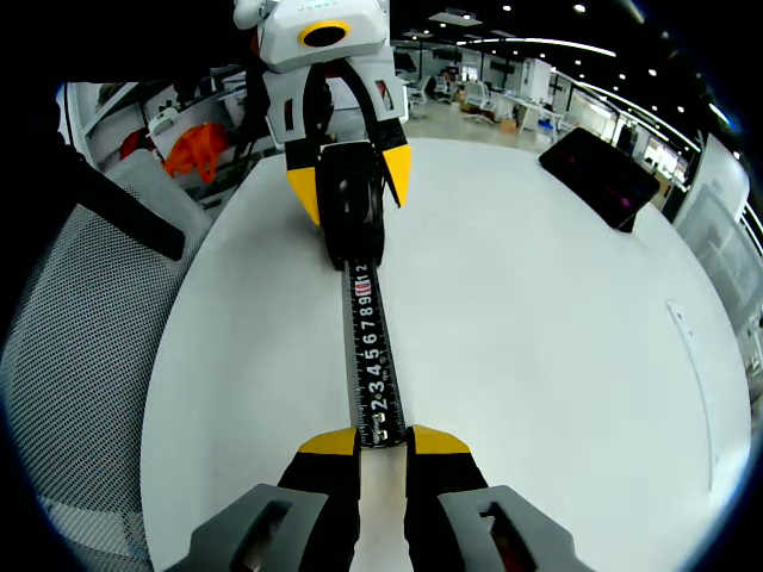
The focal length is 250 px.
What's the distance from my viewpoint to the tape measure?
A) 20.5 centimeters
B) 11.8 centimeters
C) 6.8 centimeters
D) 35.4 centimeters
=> B
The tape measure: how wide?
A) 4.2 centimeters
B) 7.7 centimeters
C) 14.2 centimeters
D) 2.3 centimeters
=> D
